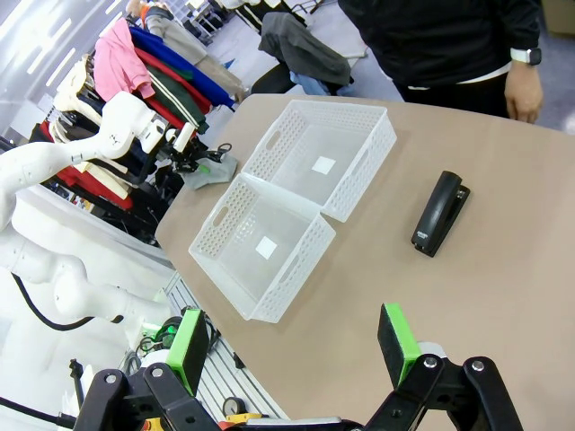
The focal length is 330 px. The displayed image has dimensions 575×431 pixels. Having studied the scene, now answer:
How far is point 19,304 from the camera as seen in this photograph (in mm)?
1439

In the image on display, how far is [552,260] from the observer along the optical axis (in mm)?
315

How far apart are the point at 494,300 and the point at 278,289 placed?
0.326 meters

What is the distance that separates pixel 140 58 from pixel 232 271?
1.606 m

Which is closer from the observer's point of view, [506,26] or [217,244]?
[506,26]

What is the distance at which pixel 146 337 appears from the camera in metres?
0.931

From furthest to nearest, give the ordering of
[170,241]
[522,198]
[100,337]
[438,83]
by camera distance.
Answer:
[100,337] > [170,241] > [438,83] > [522,198]

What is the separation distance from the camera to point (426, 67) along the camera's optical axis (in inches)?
23.50

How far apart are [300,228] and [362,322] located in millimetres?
233

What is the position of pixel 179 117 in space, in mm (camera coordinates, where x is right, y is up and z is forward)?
(-663, 638, 1855)

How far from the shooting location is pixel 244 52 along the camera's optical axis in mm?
3926

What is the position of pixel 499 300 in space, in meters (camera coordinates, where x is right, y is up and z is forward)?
(0.268, -0.100, 0.344)

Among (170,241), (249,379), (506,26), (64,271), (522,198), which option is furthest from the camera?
(170,241)

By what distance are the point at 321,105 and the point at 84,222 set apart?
1.912 meters

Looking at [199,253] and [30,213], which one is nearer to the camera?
[199,253]

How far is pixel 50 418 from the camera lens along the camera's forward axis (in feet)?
1.606

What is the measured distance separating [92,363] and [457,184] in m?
2.353

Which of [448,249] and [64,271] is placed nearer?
[448,249]

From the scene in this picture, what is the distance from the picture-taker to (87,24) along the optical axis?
136.64 inches

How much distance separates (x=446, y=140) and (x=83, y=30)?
16.811ft

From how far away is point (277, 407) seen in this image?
0.618 metres

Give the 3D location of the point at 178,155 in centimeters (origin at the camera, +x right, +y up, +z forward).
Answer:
(-30.1, 18.1, 85.4)

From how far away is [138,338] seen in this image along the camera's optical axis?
93.1 cm
